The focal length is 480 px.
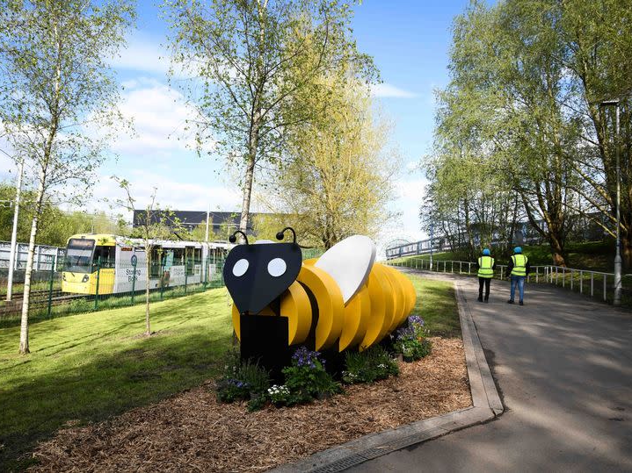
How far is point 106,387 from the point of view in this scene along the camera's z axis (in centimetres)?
685

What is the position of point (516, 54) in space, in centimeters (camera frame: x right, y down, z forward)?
(963, -876, 2347)

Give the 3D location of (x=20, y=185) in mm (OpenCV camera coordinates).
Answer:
(-6731, -1161, 10779)

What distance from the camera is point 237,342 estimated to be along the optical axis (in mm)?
8471

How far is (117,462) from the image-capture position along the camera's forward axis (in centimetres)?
400

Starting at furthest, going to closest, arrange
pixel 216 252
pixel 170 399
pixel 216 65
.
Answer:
pixel 216 252, pixel 216 65, pixel 170 399

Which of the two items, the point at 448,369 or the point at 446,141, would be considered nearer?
the point at 448,369

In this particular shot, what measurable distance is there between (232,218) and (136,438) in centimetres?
738

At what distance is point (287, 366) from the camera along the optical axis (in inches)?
219

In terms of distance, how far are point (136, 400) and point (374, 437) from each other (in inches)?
122

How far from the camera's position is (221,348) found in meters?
9.12

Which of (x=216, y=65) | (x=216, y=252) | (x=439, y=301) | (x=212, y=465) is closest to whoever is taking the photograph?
(x=212, y=465)

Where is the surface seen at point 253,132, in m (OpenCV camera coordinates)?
(-1.27, -2.11, 9.75)

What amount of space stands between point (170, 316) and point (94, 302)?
4.73m

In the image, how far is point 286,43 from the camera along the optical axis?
9768mm

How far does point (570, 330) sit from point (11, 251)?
65.1ft

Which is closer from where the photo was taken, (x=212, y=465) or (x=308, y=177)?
(x=212, y=465)

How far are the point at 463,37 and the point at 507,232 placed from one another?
14080 millimetres

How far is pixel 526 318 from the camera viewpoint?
12.1 metres

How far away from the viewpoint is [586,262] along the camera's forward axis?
2699 cm

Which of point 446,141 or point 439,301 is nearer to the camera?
point 439,301

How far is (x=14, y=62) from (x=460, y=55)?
2228 cm

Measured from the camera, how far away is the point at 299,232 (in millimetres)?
24360
